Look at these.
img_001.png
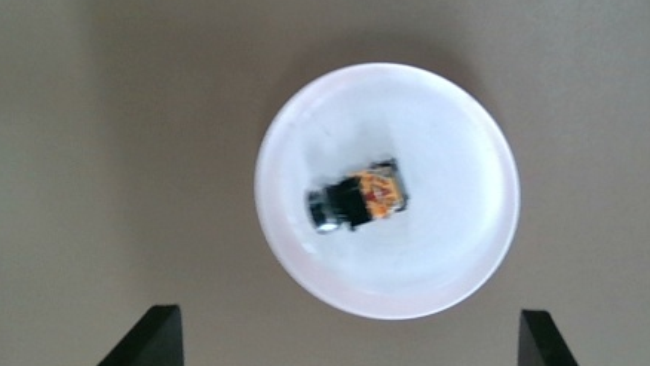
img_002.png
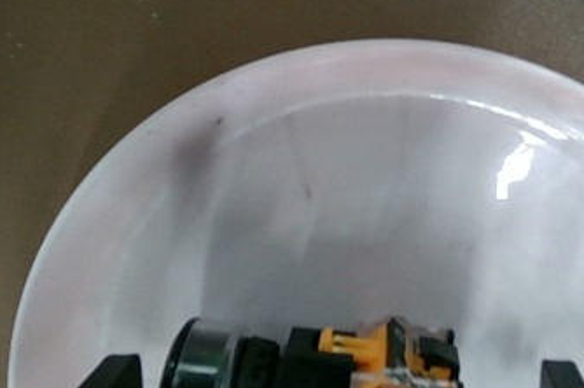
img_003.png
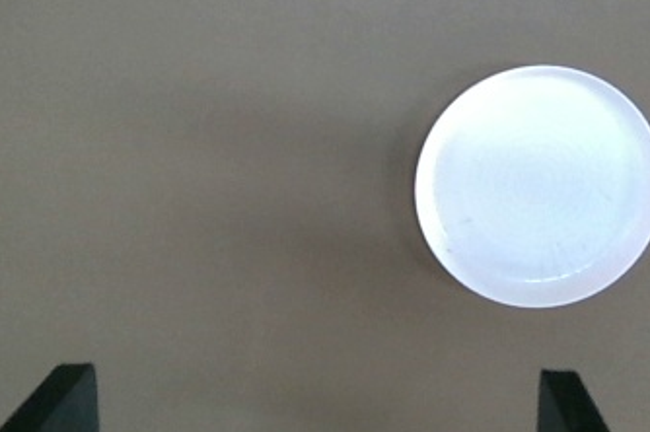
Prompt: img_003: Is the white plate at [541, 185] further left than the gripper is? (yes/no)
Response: No

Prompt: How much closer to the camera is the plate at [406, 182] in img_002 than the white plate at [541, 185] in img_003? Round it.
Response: 41 cm

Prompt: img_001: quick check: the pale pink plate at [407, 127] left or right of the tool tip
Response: Right

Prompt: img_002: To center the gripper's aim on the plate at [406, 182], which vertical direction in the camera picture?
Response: Up

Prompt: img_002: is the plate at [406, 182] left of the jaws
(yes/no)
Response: No

